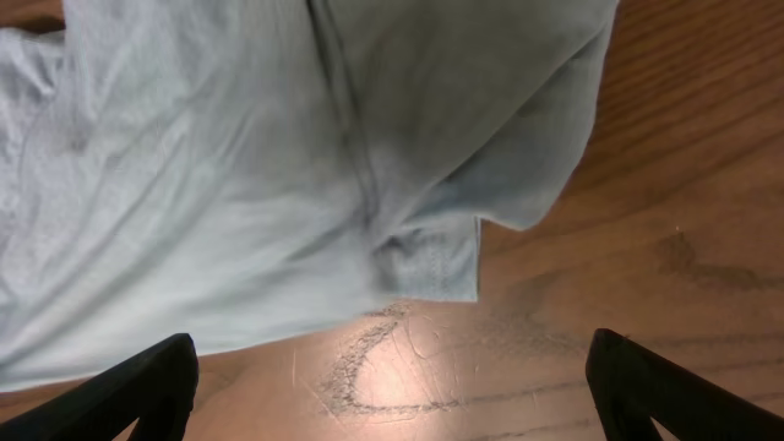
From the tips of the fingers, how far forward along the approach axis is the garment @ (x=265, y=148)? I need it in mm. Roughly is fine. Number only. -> 114
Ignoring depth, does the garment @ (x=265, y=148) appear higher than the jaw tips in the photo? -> yes
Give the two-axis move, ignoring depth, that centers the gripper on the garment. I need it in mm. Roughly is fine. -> left 60, up 23
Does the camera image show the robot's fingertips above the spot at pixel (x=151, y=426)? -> yes
